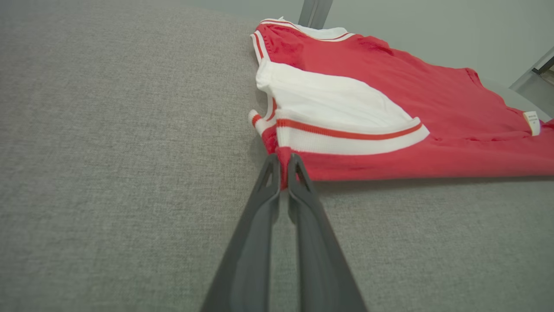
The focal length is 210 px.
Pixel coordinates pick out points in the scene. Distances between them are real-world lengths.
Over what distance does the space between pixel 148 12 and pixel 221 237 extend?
28.8cm

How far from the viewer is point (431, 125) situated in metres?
0.21

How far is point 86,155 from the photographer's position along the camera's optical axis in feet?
0.40

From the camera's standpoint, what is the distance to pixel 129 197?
0.12m

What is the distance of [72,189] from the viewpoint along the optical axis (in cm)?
11.1

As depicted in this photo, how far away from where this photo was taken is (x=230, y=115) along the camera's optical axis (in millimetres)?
167

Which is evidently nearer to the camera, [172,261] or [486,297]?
[172,261]

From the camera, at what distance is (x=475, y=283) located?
135 mm

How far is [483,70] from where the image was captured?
2.679 ft

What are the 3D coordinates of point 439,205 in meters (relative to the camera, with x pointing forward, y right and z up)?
(0.163, 0.129, -0.045)

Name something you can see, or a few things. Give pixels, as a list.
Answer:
- garment (389, 99)

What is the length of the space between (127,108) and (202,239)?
109 mm

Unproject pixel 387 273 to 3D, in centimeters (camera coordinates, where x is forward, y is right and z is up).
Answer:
(12.5, 6.7, -7.6)

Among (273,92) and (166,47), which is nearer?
(273,92)

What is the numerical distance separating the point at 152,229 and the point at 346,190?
123 millimetres

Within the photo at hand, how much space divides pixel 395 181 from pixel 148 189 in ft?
0.57

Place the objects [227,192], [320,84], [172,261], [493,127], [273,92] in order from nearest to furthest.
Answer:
[172,261], [227,192], [273,92], [320,84], [493,127]

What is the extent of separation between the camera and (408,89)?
0.838ft
